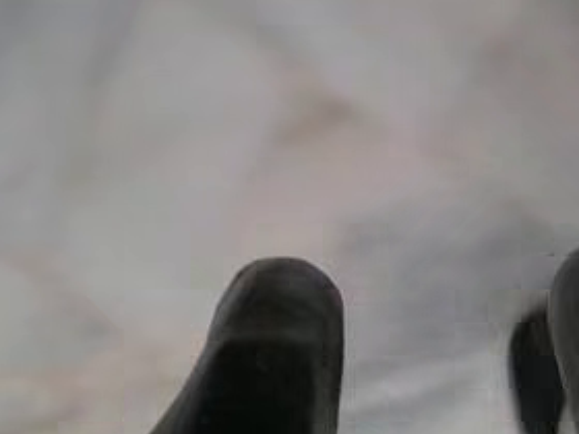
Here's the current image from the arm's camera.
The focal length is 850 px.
**Question:** Quick one: depth of the spot at 408,373?
**Answer:** 646 mm

**Question:** Camera distance of the spot at 451,255?
**Answer:** 634 mm

**Question:** Please tell me the depth of the spot at 497,261 as seen from the camera.
**Answer:** 622 mm

**Question:** depth of the spot at 414,205
**Answer:** 644 mm

**Question:** Tell me the distance from the viewpoint to the spot at 431,292.
**Answer:** 640 mm

